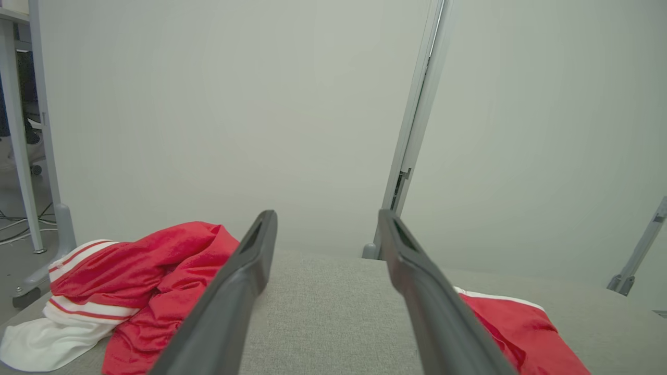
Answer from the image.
[request] How far off is pixel x=441, y=34 from whoever took this picture (centimetres)? Format: JSON
[reply] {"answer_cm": 64.5}
[request] Along the viewing direction, how far away is pixel x=323, y=310 (centimetres)? Format: JSON
[reply] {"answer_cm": 33.1}
[request] Depth reading at pixel x=220, y=251 (centimetres)? Format: JSON
[reply] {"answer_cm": 29.4}
[request] Determine whether pixel x=259, y=315 is located at a distance greater than 13 cm from the camera. Format: JSON
[reply] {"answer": true}
[request] Checking: how far is pixel x=521, y=215 from my camera right now (centimetres)? Format: JSON
[reply] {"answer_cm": 83.0}
[request] Pixel x=521, y=215 to pixel x=301, y=170, how far (centimetres)? Format: JSON
[reply] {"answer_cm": 73.1}
[request] Could you work out the distance between pixel x=323, y=310 and pixel x=358, y=223 (centimetres)? Format: JSON
[reply] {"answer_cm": 49.1}
[request] Let me know the depth of pixel x=301, y=170. Give it in centimetres. Format: JSON
[reply] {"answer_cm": 74.4}
